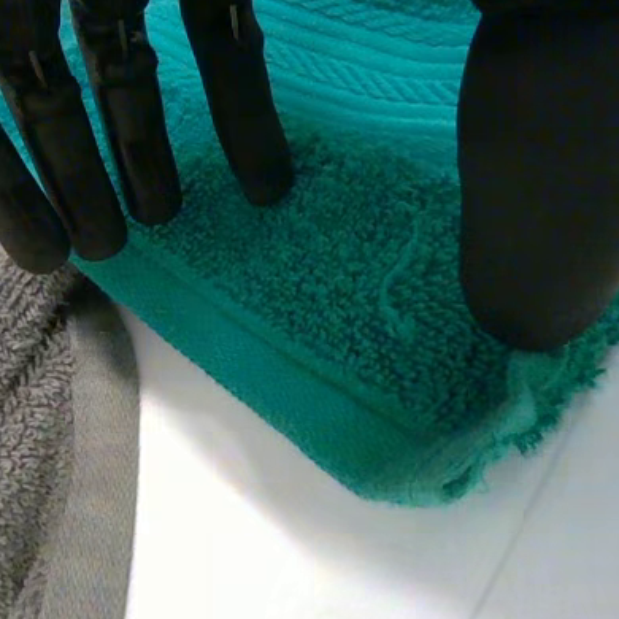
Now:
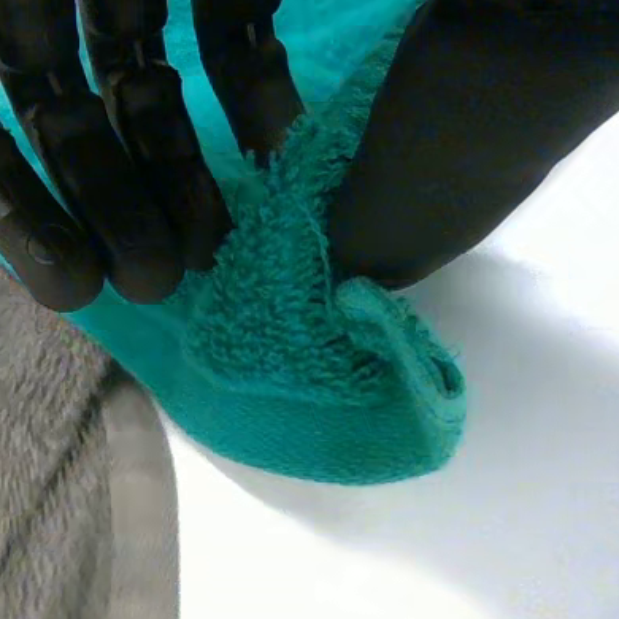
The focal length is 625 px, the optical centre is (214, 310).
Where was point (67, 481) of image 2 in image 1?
[28, 383]
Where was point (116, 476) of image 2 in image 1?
[78, 382]
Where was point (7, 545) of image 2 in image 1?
out of view
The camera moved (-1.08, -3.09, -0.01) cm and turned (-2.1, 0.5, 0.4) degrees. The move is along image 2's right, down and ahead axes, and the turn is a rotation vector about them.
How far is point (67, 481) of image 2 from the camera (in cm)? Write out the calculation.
In image 1: (28, 383)
Lens distortion: small
Corrected for the turn = (28, 383) rotated by (2.1, -0.5, -0.4) degrees = (23, 361)
Disparity in y = 361 - 481 = -120 px
Pixels from centre = 361 - 310 = 51 px
Depth = (focal length * move down - pixels from centre * move ahead) / disparity = (625 * (-3.09) - 51 * (-0.01)) / (-120) = (-1931.25 - (-0.51)) / (-120) = -1930.74 / (-120) = 16.1 cm
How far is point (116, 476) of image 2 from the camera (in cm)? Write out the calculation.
In image 1: (78, 382)
Lens distortion: small
Corrected for the turn = (78, 382) rotated by (2.1, -0.5, -0.4) degrees = (73, 360)
Disparity in y = 360 - 476 = -116 px
Pixels from centre = 360 - 310 = 50 px
Depth = (focal length * move down - pixels from centre * move ahead) / disparity = (625 * (-3.09) - 50 * (-0.01)) / (-116) = (-1931.25 - (-0.5)) / (-116) = -1930.75 / (-116) = 16.6 cm
